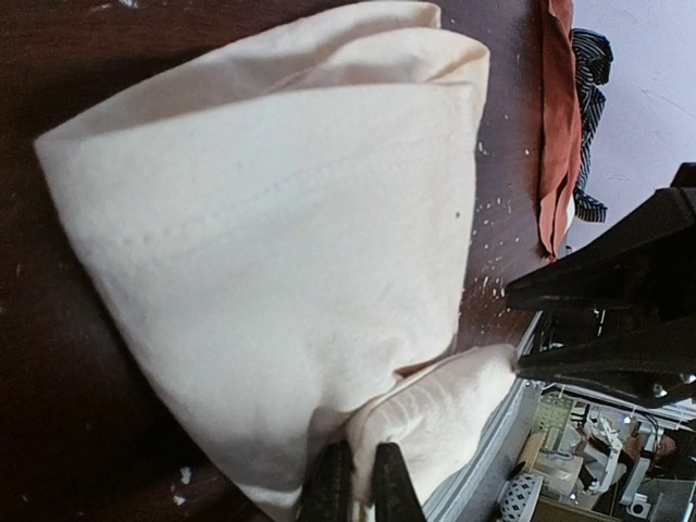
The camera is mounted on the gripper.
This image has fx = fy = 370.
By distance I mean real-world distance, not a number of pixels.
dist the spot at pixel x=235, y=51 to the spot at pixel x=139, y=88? 2.1 cm.
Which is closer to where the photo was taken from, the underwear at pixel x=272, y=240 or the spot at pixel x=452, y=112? The underwear at pixel x=272, y=240.
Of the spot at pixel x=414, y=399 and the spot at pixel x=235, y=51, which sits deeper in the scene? The spot at pixel x=414, y=399.
